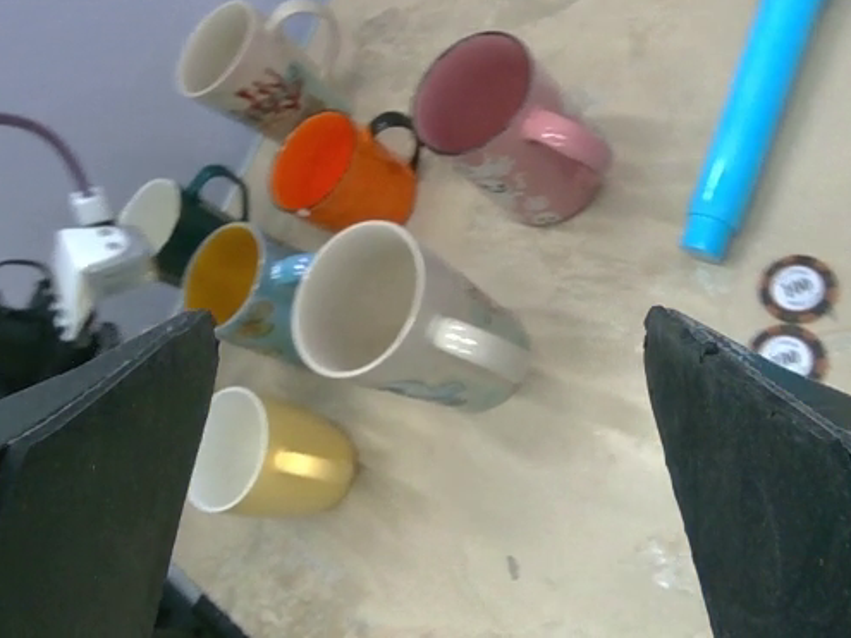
Does the mug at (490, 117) have a width below 10 cm?
Yes.
the move from the mug at (490, 117) to the handle at (552, 129) in camera left/right, up/down, forward/back? No need to be exact.
Right 3 cm; down 1 cm; back 3 cm.
